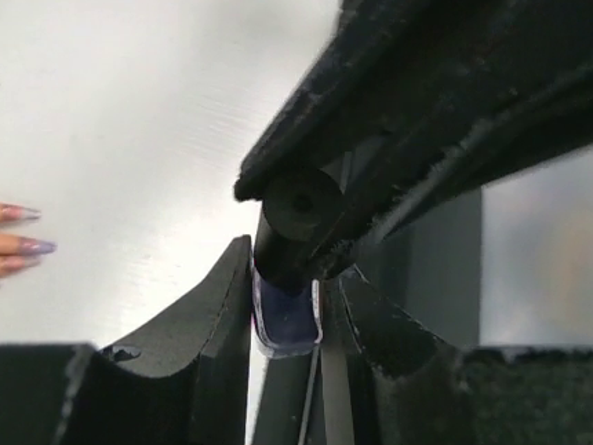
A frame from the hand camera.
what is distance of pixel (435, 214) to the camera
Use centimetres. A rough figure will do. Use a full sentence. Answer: Pixel (435, 214) appears at a camera distance of 47 cm.
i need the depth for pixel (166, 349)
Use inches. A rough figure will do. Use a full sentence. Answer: Measured from the camera, pixel (166, 349) is 3 in away.
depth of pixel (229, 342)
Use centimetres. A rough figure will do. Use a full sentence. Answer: The camera is separated from pixel (229, 342) by 8 cm.
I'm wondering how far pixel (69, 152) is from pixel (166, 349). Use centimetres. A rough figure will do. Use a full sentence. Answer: The vector from pixel (166, 349) to pixel (69, 152) has a length of 38 cm.
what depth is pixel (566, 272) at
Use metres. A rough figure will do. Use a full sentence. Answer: Pixel (566, 272) is at a depth of 0.49 m.
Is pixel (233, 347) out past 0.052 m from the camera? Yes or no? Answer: Yes
